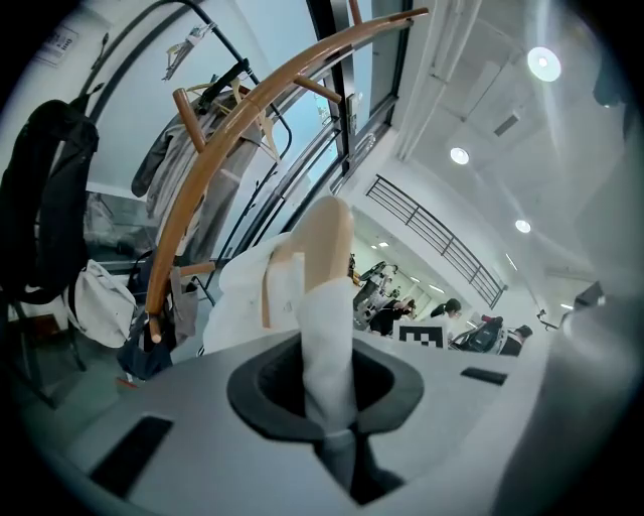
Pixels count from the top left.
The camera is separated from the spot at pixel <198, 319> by 986 mm.
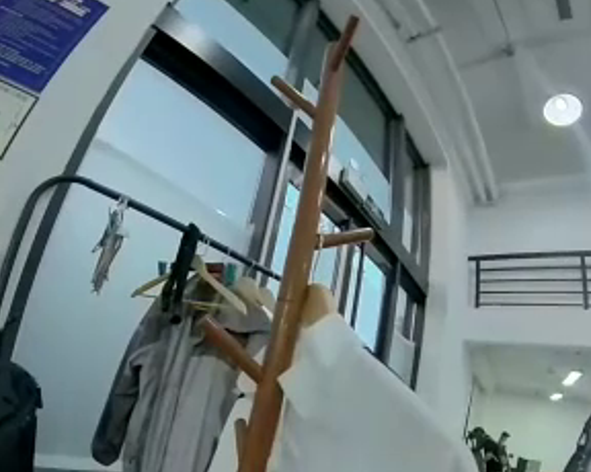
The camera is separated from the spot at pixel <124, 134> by 1215 mm.
